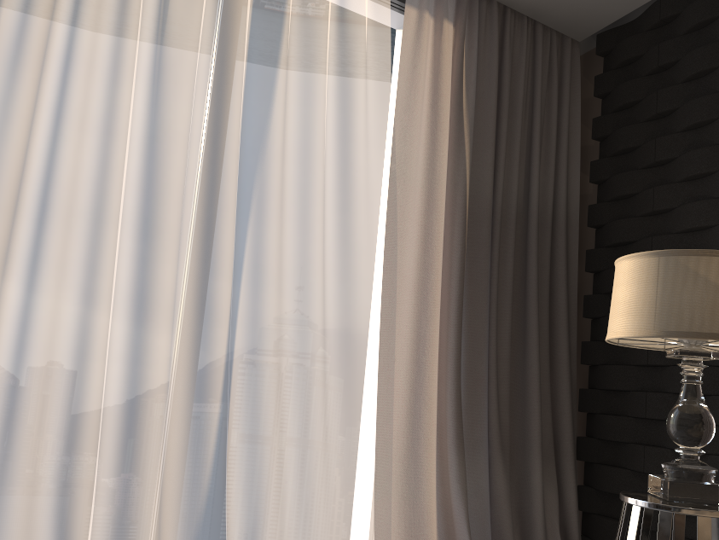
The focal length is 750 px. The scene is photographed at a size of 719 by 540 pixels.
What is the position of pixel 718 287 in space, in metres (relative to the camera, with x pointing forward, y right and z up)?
(1.77, 0.88, -0.04)

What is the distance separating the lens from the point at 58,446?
2.20 meters

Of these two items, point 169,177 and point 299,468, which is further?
point 299,468

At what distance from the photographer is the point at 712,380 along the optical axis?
2.47 m

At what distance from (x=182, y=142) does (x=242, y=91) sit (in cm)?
29

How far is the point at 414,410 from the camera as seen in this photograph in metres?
2.76

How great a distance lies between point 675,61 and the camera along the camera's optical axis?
287 centimetres

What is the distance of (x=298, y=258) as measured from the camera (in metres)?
2.64

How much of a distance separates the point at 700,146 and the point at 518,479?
1.47 m

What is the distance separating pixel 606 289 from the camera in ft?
9.93

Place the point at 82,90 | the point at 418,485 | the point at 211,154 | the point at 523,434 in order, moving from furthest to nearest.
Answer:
the point at 523,434
the point at 418,485
the point at 211,154
the point at 82,90

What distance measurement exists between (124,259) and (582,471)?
6.68ft

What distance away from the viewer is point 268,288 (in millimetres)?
2540

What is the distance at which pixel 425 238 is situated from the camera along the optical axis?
2879 mm

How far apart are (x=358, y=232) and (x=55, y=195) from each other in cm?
101

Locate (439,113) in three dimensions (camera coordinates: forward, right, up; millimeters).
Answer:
(2945, 317, 614)

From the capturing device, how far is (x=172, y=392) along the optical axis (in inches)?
95.1

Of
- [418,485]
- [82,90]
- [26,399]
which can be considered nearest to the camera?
[26,399]

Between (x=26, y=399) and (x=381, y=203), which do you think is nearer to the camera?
(x=26, y=399)

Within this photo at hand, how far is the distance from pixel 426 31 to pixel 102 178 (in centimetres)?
139

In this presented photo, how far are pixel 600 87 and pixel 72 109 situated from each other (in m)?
2.17

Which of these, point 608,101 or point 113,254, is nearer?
point 113,254

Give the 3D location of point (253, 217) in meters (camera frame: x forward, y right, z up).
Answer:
(2.58, -0.35, 0.18)
